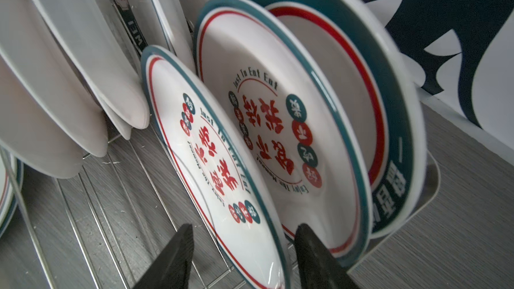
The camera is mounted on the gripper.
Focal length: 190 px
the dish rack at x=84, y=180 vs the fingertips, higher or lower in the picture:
Higher
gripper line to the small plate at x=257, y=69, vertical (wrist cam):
Up: 61 mm
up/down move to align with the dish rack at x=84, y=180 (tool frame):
Down: 93 mm
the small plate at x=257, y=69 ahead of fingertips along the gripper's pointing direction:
58 mm
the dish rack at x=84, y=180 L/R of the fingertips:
Left
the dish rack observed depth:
257 mm
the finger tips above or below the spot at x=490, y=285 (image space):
Above
